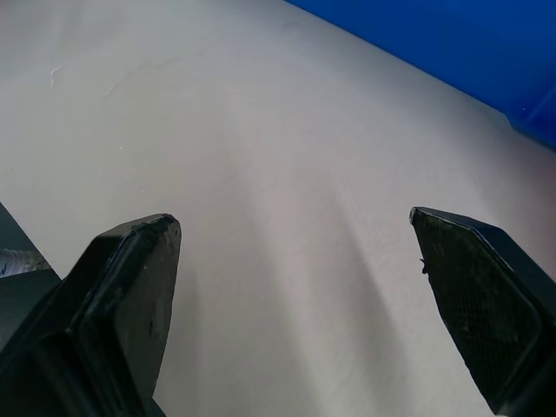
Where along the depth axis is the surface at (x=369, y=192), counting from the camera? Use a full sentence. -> The surface at (x=369, y=192) sits 17.9 cm from the camera.
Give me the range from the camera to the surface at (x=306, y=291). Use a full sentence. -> Along the camera's viewing axis, the surface at (x=306, y=291) is 15.3 cm out.
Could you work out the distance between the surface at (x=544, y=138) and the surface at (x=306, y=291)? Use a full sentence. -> Measured point to point, the surface at (x=544, y=138) and the surface at (x=306, y=291) are 16.9 cm apart.
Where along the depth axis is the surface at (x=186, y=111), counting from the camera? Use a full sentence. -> The distance from the camera to the surface at (x=186, y=111) is 20.3 cm.
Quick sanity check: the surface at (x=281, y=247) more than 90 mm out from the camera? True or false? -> true
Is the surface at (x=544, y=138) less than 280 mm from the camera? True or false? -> true
